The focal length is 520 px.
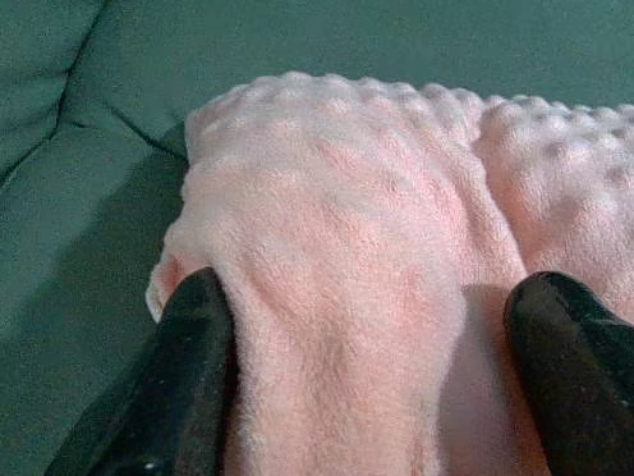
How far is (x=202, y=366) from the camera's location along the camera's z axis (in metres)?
0.068

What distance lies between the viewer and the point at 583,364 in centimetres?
7.1

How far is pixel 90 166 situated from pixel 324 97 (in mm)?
160

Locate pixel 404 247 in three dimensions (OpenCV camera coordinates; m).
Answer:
(0.017, 0.002, 0.099)

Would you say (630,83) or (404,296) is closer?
(404,296)

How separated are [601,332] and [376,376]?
0.110ft

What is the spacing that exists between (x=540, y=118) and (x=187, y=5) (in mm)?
254

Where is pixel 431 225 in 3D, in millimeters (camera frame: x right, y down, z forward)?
(25, -3, 114)

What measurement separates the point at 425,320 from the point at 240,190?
0.141 feet

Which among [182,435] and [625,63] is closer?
[182,435]

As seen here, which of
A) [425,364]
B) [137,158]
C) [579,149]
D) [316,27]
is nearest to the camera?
[425,364]

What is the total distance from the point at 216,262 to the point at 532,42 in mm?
296

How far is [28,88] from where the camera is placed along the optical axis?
27.5 cm

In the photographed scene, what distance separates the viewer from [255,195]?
0.100m

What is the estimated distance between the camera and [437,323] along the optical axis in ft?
0.300

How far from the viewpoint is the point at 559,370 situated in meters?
0.077

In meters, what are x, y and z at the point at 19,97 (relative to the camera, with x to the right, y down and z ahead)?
(-0.145, -0.068, 0.269)

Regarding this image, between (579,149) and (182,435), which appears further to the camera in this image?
(579,149)

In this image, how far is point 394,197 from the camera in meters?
0.112

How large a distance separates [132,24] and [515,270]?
0.292 m

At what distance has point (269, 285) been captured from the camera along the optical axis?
0.276 ft

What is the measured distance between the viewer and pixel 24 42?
271 millimetres

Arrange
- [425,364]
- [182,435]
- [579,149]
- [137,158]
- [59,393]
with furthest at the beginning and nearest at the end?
1. [137,158]
2. [59,393]
3. [579,149]
4. [425,364]
5. [182,435]
